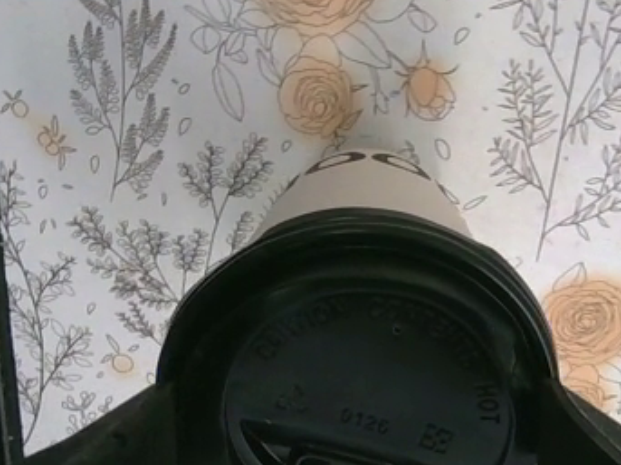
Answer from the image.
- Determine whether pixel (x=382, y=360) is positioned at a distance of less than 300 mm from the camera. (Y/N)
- Y
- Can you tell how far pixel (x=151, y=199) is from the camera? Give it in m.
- Pixel (x=151, y=199) sits about 0.274 m away.
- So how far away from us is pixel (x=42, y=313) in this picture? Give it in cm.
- It's roughly 29.6 cm from the lens.
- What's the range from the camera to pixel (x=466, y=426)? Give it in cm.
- It's about 14.3 cm away.
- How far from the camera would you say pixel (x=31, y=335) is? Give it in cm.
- It's 30.0 cm away.
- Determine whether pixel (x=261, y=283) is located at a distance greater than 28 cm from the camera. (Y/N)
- N
